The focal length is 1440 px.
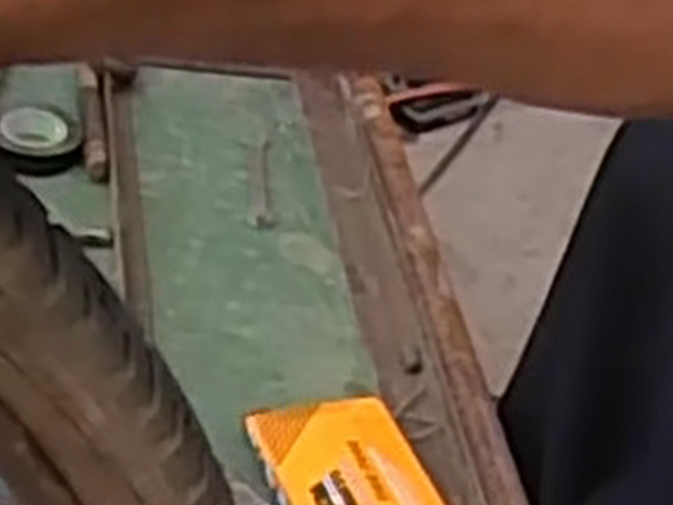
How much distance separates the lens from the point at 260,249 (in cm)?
84.6

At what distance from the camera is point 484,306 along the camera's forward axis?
4.124ft

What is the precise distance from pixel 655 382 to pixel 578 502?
0.307 ft

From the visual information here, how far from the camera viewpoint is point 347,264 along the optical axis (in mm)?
852

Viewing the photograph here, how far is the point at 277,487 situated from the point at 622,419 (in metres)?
0.164

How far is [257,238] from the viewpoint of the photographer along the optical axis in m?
0.852

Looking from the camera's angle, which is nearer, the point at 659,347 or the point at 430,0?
the point at 430,0

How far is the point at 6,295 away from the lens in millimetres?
287

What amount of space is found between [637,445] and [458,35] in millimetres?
353

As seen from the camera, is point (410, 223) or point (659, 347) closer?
point (659, 347)

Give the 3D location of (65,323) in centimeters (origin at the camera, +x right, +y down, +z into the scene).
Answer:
(-5.6, 1.5, 29.7)

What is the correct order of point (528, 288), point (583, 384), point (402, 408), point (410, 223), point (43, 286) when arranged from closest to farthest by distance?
point (43, 286)
point (583, 384)
point (402, 408)
point (410, 223)
point (528, 288)

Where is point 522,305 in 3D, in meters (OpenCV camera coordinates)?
(0.165, 0.047, 1.268)

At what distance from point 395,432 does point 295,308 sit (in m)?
0.134

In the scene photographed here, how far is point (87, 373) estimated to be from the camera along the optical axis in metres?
0.303

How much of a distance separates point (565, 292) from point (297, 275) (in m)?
0.200

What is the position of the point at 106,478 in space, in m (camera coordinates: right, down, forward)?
(-0.051, 0.050, 0.316)

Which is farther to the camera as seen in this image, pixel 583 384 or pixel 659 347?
pixel 583 384

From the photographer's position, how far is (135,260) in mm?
811

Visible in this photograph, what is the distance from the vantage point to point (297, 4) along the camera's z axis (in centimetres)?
28.0

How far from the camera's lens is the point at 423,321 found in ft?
2.600

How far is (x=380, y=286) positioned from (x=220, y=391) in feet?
0.477

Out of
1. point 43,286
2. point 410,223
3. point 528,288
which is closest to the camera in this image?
point 43,286
